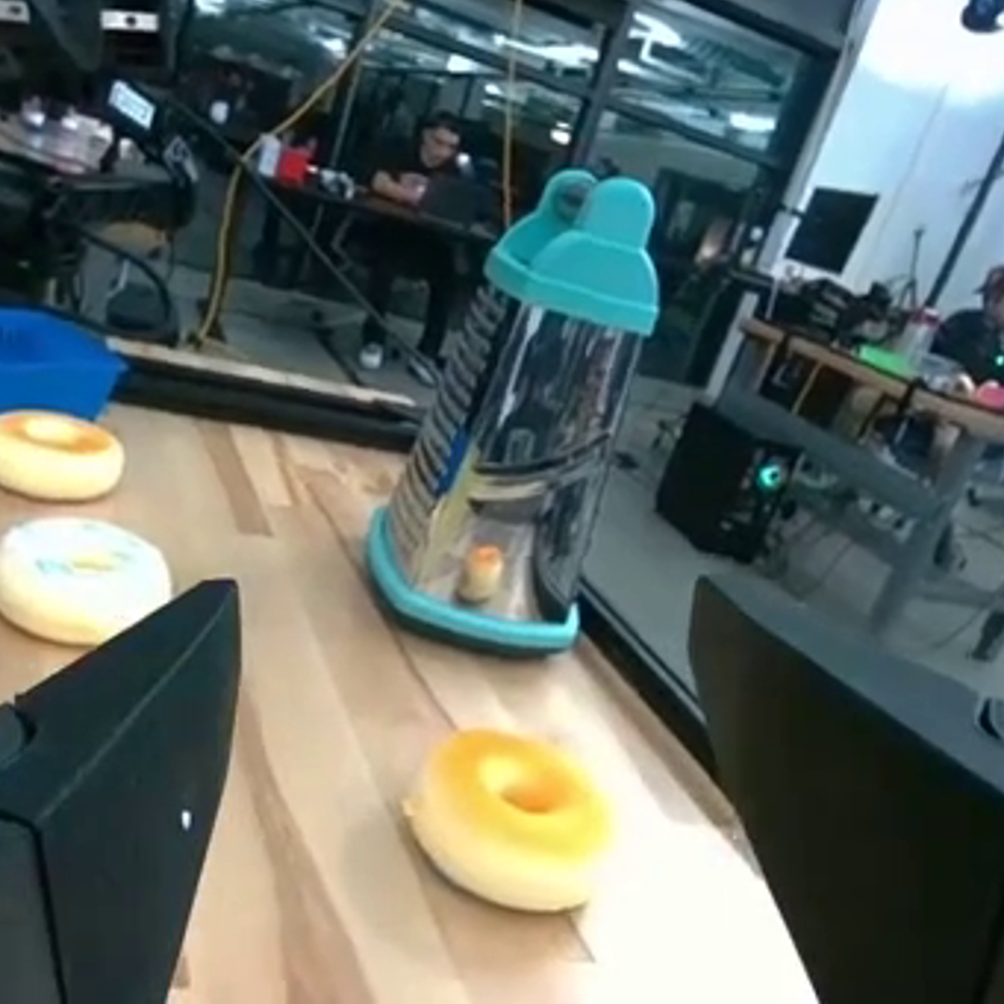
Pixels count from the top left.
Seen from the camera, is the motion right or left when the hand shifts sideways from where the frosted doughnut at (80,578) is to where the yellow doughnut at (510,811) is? right
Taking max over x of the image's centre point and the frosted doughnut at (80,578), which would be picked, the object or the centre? the centre
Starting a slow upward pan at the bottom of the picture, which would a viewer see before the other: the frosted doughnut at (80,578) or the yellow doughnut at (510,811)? the yellow doughnut
